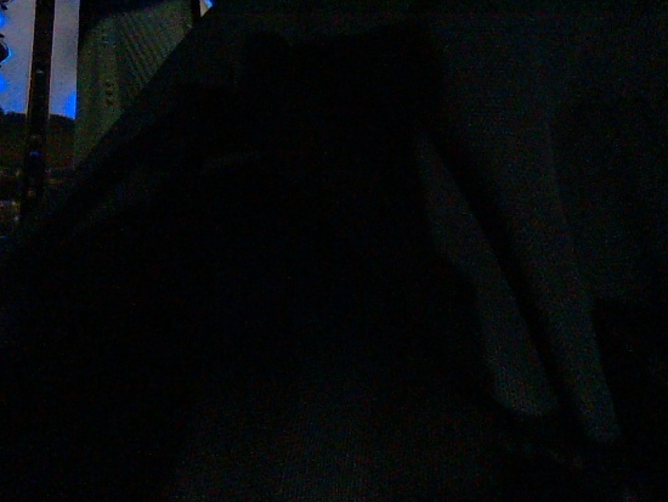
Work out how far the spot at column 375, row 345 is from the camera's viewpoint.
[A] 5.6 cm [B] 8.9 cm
B

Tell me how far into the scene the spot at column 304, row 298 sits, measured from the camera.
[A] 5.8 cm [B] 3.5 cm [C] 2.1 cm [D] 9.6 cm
D

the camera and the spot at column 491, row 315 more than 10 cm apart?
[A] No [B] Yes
A

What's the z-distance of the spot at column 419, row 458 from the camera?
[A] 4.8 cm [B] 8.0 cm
B

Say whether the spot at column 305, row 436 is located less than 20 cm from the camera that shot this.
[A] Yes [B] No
A

